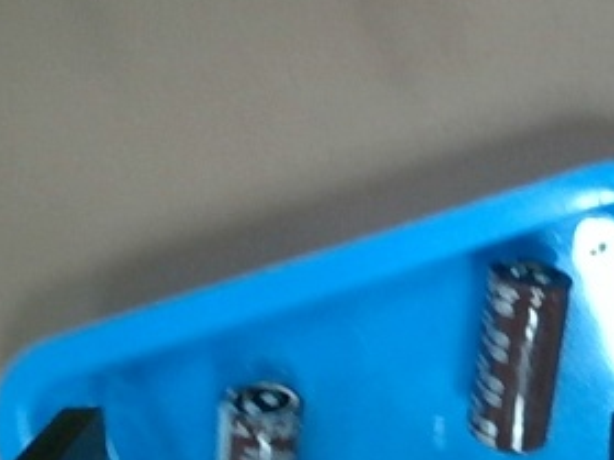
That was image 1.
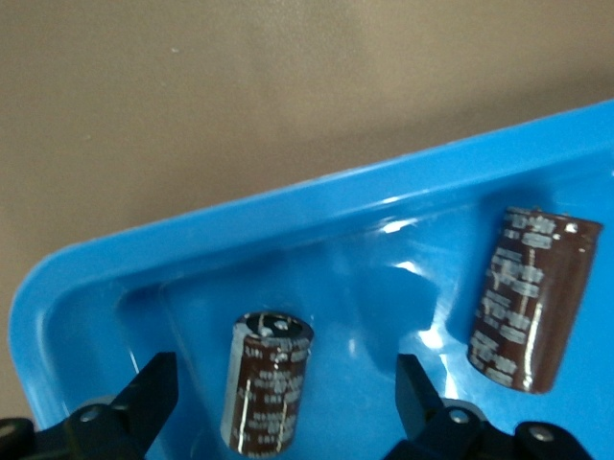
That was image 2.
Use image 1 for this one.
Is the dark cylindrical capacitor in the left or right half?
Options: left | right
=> right
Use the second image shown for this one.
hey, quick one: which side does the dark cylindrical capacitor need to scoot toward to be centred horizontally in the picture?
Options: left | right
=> left
